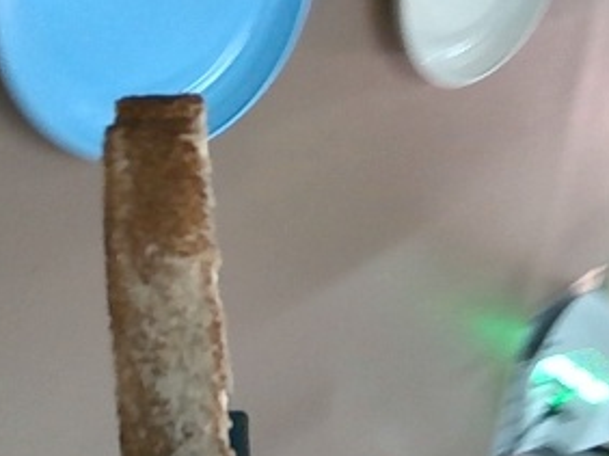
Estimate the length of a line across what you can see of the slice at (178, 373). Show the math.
Actual size ≈ 1.7 cm
Endpoints: (115, 379), (227, 369)
Size in the image = √((227 − 115)² + (379 − 369)²) = 112 px
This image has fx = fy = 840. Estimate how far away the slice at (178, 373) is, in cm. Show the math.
Distance from the camera = focal length × actual size / size in the image = 840 × 1.7 / 112 = 12.8 cm
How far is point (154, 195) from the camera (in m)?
0.131
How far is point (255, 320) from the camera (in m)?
0.618
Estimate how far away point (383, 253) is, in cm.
70.9
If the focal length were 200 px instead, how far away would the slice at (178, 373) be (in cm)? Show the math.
Distance from the camera = focal length × actual size / size in the image = 200 × 1.7 / 112 = 3.0 cm
